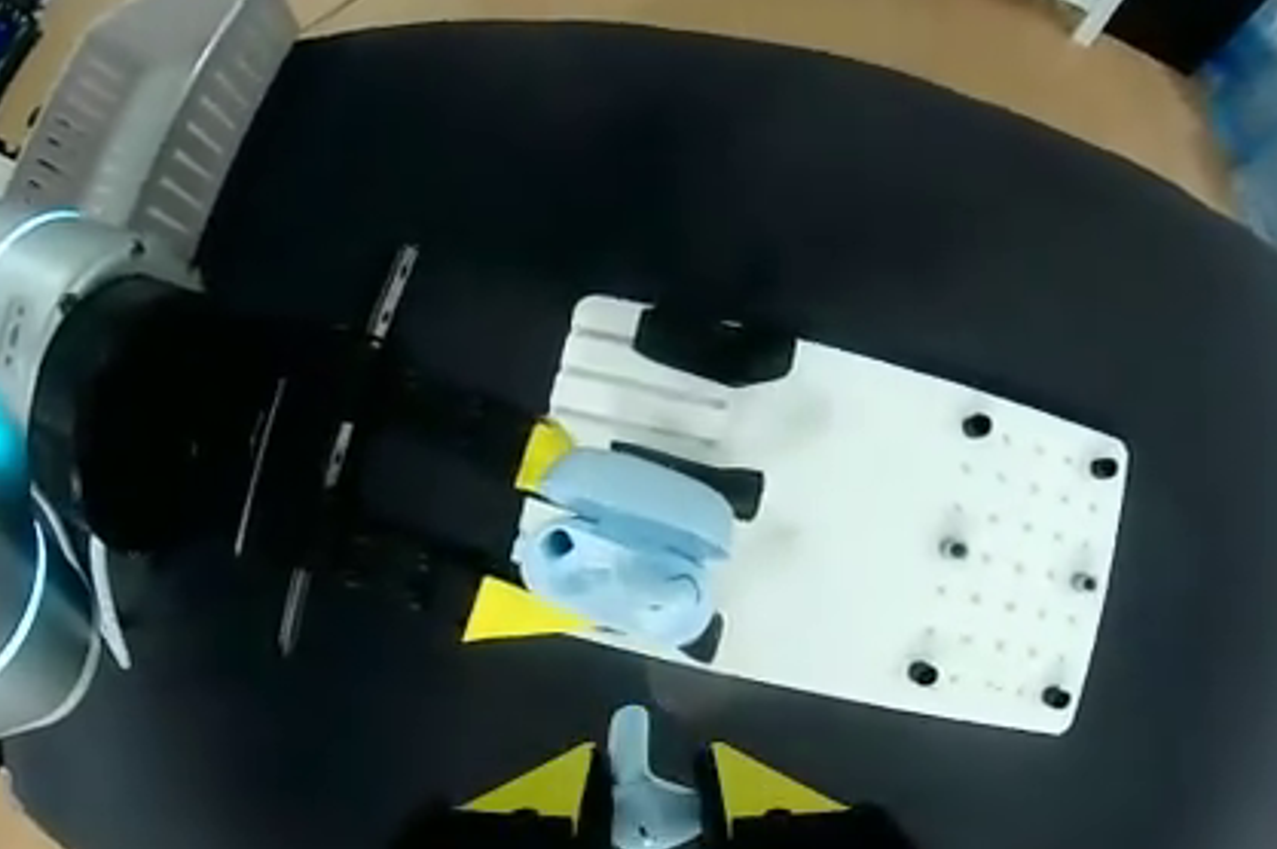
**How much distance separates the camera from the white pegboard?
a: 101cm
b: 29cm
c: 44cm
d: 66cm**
b

